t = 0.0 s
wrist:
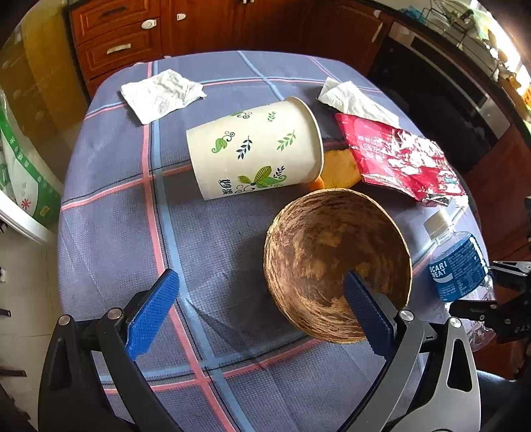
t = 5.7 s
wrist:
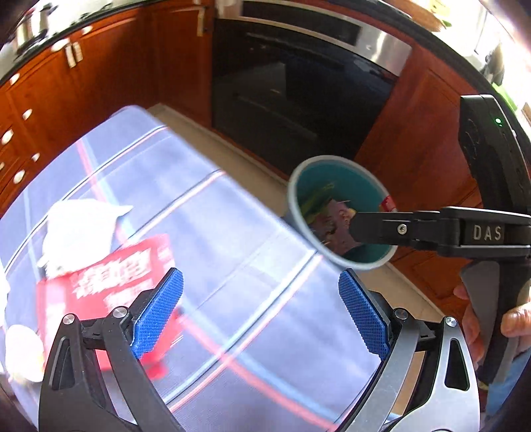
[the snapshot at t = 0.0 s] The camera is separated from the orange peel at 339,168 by 6.7 in.
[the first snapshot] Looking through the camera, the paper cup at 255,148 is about 4.5 in away.
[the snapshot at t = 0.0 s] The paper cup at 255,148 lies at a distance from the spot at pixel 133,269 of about 4.5 in.
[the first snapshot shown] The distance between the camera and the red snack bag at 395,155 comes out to 6.9 in.
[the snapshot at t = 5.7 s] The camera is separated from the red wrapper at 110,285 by 5.2 in.
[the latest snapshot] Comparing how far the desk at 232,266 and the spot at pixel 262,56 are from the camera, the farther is the spot at pixel 262,56.
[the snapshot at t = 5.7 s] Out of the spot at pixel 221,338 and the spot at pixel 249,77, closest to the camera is the spot at pixel 221,338.
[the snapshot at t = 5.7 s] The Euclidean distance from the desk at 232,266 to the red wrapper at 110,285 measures 4.7 in.
